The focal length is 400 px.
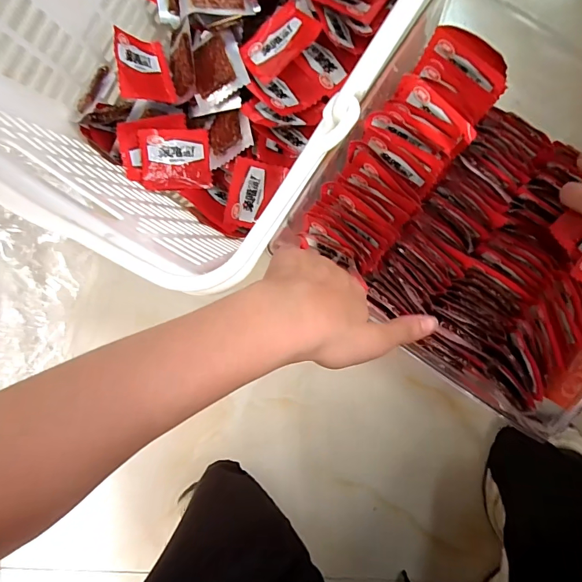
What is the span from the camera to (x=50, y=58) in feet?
1.191

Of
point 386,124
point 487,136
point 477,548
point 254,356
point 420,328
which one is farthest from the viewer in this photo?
point 477,548

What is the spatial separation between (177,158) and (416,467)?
424 millimetres

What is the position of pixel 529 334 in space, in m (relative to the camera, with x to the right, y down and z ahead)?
(0.221, 0.040, 0.374)

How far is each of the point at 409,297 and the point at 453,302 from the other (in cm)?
4.2

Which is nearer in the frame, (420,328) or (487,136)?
(420,328)

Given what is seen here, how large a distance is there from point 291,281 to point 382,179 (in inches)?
6.32

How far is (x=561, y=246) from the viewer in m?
0.358

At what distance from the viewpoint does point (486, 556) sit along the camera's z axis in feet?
1.432

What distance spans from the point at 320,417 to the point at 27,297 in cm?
38.2

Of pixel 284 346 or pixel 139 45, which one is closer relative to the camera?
pixel 284 346

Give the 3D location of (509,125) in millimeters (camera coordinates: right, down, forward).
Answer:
(203, -154, 376)

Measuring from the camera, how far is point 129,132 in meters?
0.396

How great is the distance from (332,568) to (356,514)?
66 millimetres

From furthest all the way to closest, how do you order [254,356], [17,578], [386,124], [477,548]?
[17,578], [477,548], [386,124], [254,356]

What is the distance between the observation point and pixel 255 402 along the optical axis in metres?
0.470

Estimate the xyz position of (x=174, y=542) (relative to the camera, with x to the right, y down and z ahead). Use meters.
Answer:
(-0.078, 0.167, 0.268)

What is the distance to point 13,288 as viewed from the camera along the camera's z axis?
49.0 cm

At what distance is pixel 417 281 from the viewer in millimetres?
394

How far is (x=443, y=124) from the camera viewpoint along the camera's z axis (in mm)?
342

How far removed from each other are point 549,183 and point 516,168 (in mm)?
33

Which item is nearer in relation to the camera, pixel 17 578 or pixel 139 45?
pixel 139 45

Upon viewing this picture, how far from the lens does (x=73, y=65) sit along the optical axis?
38.5 centimetres
